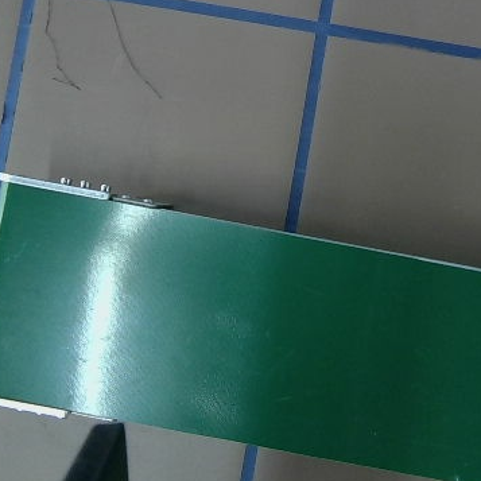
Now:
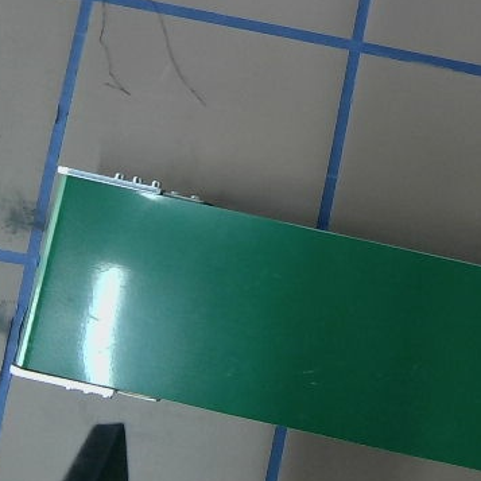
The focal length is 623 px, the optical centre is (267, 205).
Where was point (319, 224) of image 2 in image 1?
[288, 223]
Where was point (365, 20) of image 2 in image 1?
[332, 0]
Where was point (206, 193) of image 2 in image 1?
[167, 193]
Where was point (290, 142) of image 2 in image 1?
[254, 135]
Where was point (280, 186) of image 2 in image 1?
[245, 183]
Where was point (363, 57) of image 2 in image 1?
[330, 40]
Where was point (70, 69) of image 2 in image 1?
[15, 64]
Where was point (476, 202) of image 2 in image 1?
[455, 193]
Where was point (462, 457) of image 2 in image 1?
[442, 471]
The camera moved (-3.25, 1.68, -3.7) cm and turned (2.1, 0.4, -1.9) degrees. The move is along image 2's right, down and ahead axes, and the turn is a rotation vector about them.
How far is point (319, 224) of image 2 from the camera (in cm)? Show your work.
Same point in image 1: (288, 223)
Lens distortion: small
Corrected for the turn = (288, 223) rotated by (-2.1, -0.4, 1.9) degrees = (283, 246)
Disparity in x = 283 - 319 = -36 px
Pixels from centre = 283 - 267 = 16 px
Depth = (focal length * move right - pixels from centre * move ahead) / disparity = (623 * (-3.25) - 16 * (-3.7)) / (-36) = (-2024.75 - (-59.2)) / (-36) = -1965.55 / (-36) = 54.6 cm
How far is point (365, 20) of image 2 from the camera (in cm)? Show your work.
Same point in image 1: (332, 0)
Lens distortion: small
Corrected for the turn = (332, 0) rotated by (-2.1, -0.4, 1.9) degrees = (333, 27)
Disparity in x = 333 - 365 = -32 px
Pixels from centre = 333 - 267 = 66 px
Depth = (focal length * move right - pixels from centre * move ahead) / disparity = (623 * (-3.25) - 66 * (-3.7)) / (-32) = (-2024.75 - (-244.2)) / (-32) = -1780.55 / (-32) = 55.6 cm
